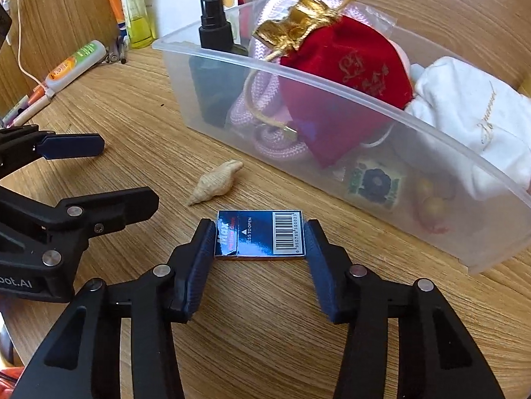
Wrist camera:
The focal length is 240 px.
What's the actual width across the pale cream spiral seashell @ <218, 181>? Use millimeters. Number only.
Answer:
16
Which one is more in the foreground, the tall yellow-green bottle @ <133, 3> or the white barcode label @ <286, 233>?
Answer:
white barcode label
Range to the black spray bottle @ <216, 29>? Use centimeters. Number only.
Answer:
13
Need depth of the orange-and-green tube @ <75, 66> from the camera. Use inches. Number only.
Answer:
10
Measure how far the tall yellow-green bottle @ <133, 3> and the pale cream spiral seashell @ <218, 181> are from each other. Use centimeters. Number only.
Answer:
31
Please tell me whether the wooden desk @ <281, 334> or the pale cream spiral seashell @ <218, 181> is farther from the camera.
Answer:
pale cream spiral seashell
